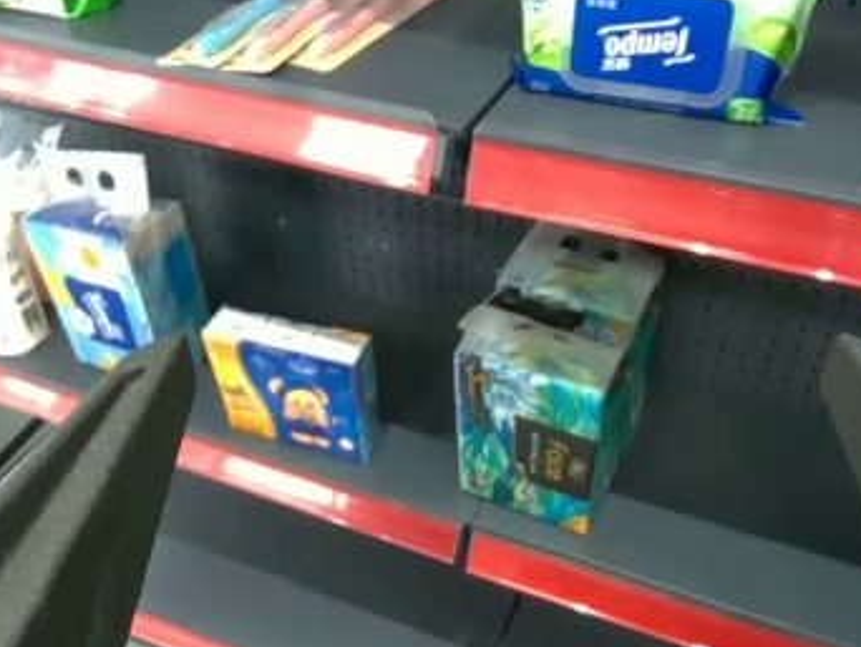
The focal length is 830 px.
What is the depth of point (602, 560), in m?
0.74
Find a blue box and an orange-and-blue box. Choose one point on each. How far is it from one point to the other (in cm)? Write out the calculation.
Blue box: at (109, 283), depth ≈ 78.5 cm
Orange-and-blue box: at (293, 383), depth ≈ 75.4 cm
Gap in the image plane ≈ 20.6 cm
Depth gap = 78.5 − 75.4 = 3.1 cm
Straight-line distance = √(gap in the image plane² + depth gap²) = √(20.6² + 3.1²) = 20.8 cm
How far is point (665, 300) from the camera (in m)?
0.81
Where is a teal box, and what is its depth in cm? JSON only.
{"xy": [557, 383], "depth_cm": 64.4}
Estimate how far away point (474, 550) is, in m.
0.76
